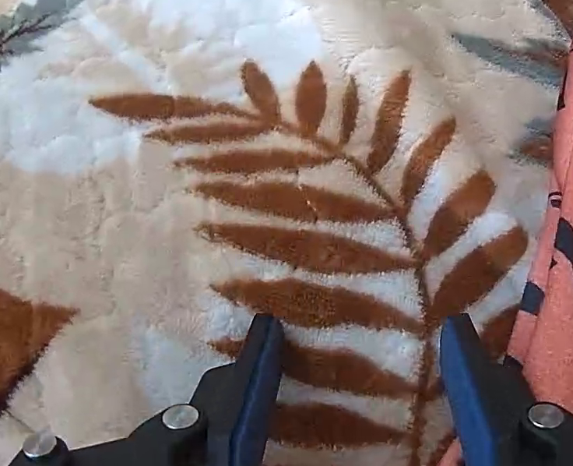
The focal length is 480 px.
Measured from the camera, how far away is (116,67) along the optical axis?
155 mm

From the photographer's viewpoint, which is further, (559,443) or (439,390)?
(439,390)

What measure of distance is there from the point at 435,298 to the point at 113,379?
0.092 meters

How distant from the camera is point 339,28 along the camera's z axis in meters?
0.158

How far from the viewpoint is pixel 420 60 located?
150 millimetres

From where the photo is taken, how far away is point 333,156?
144 mm

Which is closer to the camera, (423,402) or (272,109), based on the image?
(423,402)

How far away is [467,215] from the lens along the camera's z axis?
0.134 meters

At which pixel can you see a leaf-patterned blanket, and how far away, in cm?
(205,97), 15.2 cm

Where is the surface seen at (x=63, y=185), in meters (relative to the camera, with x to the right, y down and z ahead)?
(-0.070, -0.014, 0.138)

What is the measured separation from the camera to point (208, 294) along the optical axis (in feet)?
0.421

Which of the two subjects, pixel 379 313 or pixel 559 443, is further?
pixel 379 313

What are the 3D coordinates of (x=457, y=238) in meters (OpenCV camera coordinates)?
(0.051, 0.002, 0.136)

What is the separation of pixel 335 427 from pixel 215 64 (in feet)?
0.397

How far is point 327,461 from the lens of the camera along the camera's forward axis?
4.44 inches

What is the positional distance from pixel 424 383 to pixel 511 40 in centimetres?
13.9

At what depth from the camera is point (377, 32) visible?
6.06 inches

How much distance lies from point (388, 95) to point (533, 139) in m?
0.058
